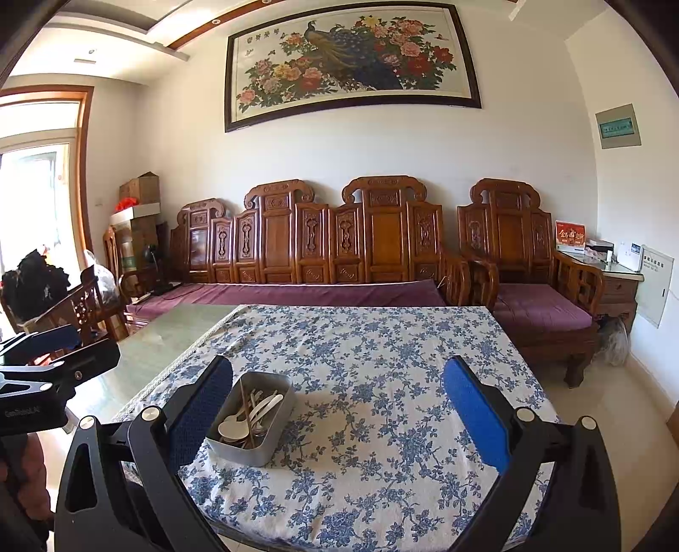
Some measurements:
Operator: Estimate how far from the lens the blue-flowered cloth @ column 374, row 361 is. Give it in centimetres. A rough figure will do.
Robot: 65
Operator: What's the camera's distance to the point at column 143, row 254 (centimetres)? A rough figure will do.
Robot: 168
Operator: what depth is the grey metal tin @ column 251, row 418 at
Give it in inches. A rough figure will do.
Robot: 17
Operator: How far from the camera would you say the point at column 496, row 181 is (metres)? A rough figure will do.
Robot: 1.33
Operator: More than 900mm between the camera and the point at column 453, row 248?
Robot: Yes.
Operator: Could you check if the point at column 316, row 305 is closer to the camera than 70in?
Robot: Yes.
